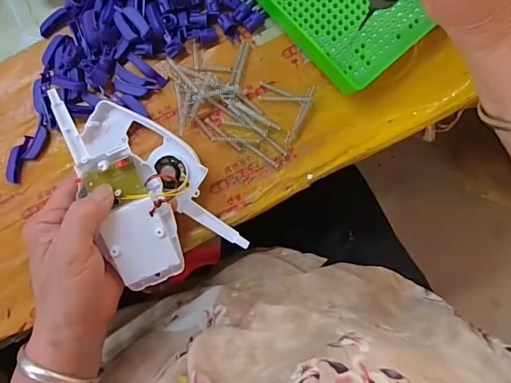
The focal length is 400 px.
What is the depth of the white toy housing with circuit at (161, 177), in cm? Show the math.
Endpoints: (53, 87), (137, 291)
Real size ≈ 17.8 cm
Size in the image = sqrt((137 - 53)^2 + (291 - 87)^2) = 221 px
Distance from the camera = focal length * real size / size in the image = 400 * 17.8 / 221 = 32.2 cm
